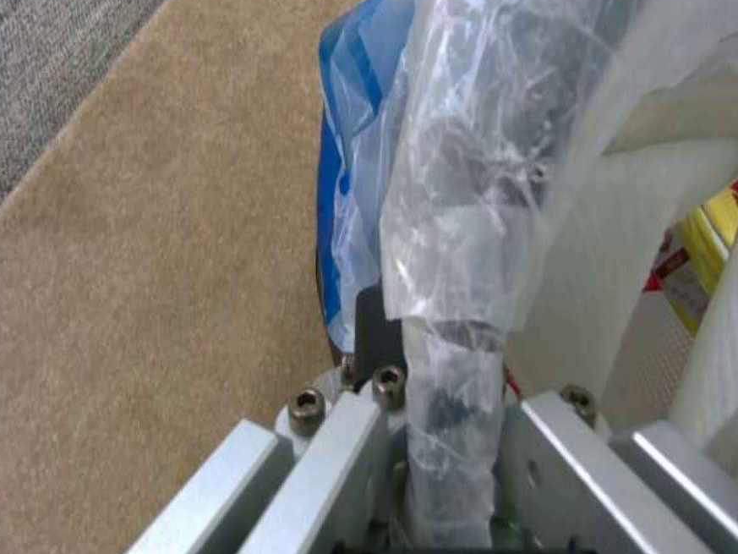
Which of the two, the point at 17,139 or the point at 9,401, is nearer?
the point at 9,401

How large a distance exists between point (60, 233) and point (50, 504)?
172mm

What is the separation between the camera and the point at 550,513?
8.1 centimetres

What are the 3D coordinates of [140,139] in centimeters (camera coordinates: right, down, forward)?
(-22.9, -10.3, 41.3)

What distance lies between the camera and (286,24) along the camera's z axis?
50.8cm

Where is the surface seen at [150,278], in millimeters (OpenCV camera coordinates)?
(-203, 1, 381)

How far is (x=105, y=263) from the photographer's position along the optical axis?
0.372 meters

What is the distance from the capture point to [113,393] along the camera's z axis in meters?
0.348

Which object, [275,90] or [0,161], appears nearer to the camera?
[0,161]

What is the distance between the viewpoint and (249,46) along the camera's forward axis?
19.00 inches

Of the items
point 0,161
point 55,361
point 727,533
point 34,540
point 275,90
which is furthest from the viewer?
point 275,90

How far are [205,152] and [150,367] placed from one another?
173mm

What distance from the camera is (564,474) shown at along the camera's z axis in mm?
75

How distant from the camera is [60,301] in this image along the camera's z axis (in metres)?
0.354

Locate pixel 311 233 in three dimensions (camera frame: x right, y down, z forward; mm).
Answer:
(-62, -36, 446)

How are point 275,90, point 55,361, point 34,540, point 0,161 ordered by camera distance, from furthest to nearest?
point 275,90, point 0,161, point 55,361, point 34,540

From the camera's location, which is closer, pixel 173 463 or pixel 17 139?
pixel 173 463

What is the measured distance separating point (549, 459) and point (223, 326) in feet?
1.173

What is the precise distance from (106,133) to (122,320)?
146 mm

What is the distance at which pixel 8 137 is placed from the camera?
0.380 m

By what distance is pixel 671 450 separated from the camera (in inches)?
2.92

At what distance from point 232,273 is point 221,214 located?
0.049 m

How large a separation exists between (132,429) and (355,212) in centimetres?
29.7
